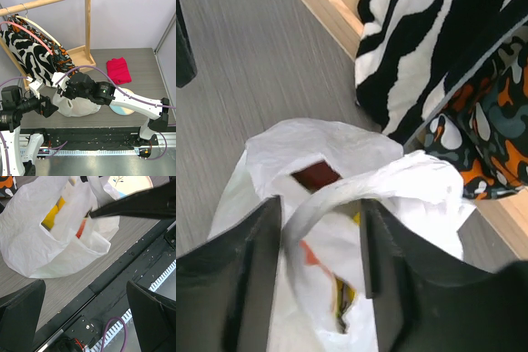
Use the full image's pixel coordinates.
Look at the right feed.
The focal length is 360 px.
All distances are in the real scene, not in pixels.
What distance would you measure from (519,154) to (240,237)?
1.061 feet

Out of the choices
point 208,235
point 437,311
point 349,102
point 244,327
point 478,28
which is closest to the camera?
point 437,311

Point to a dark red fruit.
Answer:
[317,173]

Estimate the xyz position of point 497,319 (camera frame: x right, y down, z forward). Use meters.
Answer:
(0.016, 0.016, 0.041)

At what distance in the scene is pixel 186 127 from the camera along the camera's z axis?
43.4 cm

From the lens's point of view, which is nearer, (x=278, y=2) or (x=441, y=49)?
(x=441, y=49)

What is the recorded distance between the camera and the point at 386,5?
0.459 m

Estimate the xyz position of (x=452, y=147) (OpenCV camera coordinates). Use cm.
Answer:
(13.8, -3.9, 50.1)

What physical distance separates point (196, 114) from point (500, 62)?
1.178ft

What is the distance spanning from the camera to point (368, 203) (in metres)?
0.141

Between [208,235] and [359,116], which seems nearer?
[208,235]

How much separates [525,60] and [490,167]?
162 millimetres

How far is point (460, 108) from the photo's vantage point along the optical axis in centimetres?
48.6

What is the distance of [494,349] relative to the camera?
42mm

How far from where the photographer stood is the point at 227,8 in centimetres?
48.1

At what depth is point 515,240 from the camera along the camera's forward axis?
53.7cm

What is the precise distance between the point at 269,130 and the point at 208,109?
0.112 m

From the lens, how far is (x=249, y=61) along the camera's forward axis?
47.7 cm
